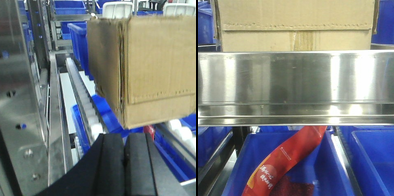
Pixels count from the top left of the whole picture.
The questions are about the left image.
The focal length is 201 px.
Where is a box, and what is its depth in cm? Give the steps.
Pixel: (178, 69)
Edges: (171, 16), (171, 119)
Span in pixels = 119 − 16 = 103 px
Real span ≈ 19.2 cm
Distance = focal length × real span ÷ span in pixels = 201 × 19.2 ÷ 103 = 37.5 cm
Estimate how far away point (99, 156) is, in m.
0.09
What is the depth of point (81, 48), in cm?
74.0
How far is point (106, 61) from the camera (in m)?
0.40
